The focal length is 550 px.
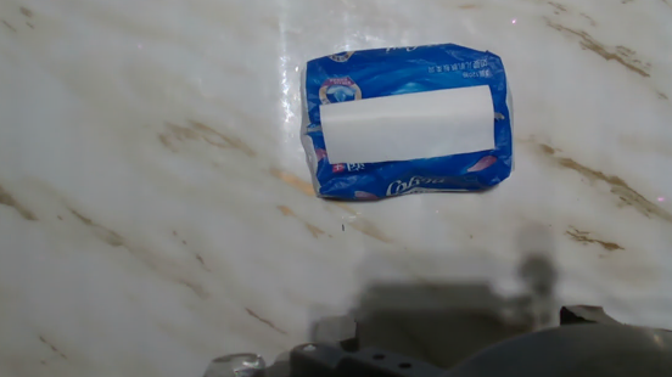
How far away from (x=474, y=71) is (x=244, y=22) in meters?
0.179

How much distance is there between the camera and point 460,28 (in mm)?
421

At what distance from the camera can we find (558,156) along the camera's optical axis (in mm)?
419

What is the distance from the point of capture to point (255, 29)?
42.8 centimetres

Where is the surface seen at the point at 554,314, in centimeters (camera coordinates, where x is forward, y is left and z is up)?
(42.2, -17.0, -9.8)

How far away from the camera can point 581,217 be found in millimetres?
419

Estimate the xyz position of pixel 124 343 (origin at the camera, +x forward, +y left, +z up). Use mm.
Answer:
(434, 163, -120)

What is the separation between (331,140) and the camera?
1.236 ft

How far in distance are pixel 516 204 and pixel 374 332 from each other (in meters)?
0.149

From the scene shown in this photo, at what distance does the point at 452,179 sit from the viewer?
0.391 metres

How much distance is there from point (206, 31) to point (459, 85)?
0.648 ft

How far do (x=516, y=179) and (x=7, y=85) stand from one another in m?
0.398

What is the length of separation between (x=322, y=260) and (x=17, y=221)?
0.772ft

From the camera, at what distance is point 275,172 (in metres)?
0.428

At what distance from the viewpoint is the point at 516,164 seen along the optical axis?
42.1 cm

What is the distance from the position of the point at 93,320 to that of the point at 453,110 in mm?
315

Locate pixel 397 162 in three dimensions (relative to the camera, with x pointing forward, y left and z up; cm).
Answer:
(38.2, -4.3, 1.8)

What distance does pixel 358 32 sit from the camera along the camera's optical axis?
425mm
